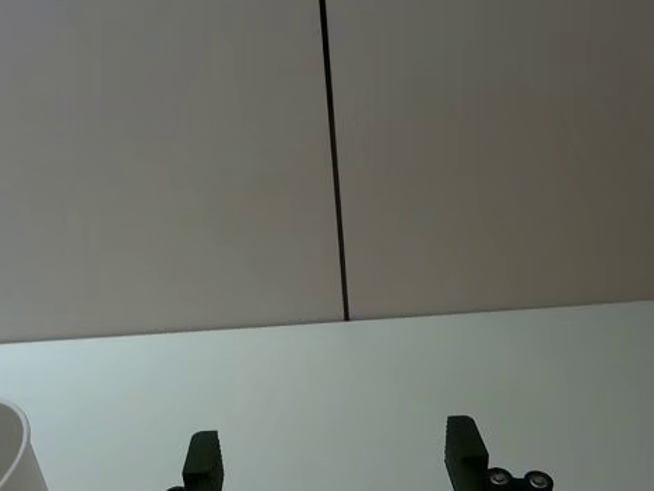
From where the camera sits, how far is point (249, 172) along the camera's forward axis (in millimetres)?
475

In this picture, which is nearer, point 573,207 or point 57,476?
point 57,476

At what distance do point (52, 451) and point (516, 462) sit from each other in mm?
344

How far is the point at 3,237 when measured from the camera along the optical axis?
50.9 cm

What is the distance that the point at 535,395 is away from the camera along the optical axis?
413mm

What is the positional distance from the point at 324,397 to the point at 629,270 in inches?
12.32

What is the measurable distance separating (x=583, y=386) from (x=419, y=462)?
14.7cm

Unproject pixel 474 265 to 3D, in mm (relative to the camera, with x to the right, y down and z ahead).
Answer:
(137, 19, 514)

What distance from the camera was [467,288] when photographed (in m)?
0.527

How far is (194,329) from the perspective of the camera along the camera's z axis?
556mm

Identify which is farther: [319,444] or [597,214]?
[597,214]

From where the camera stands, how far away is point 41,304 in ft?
1.790

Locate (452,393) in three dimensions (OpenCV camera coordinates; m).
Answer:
(0.097, 0.115, 0.422)

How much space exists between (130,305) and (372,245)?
9.79 inches

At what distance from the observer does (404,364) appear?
1.484ft

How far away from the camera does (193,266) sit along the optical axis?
20.56 inches

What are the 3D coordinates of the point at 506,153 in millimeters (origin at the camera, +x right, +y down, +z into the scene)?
(148, -76, 460)

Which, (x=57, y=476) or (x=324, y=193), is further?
(x=324, y=193)

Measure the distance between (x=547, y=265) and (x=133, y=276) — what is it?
1.288 feet

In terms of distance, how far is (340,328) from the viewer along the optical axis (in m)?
0.498
